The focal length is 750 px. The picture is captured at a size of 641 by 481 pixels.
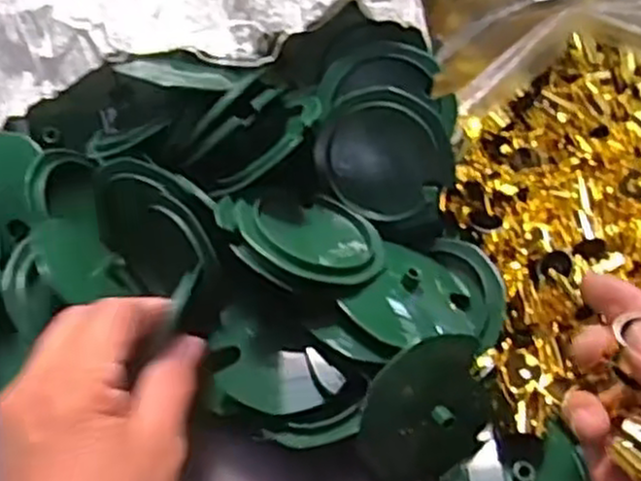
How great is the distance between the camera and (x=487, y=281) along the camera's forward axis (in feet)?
1.275

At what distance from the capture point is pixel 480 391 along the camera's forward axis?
0.376 m

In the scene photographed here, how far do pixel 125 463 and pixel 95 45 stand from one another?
9.50 inches

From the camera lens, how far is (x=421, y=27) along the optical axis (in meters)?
0.434

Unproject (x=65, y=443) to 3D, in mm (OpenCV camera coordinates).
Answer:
(-90, 72, 278)

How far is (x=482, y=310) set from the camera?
384 mm

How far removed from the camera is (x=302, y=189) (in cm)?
40.7

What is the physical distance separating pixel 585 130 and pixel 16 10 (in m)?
0.364

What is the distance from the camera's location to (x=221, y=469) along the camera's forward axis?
15.17 inches

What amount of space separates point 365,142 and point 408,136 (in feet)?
0.077

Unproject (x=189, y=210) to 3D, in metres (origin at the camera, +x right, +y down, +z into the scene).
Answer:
(-0.063, -0.015, 0.370)

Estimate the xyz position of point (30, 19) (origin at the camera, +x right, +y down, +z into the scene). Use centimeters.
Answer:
(-18.0, -13.8, 47.3)

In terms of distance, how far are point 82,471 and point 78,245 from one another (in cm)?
14.9

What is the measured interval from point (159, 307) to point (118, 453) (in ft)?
0.223

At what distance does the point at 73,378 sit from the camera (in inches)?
11.48

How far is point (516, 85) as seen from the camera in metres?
0.462

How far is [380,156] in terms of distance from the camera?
40.2cm

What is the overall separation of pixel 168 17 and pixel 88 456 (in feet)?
0.858
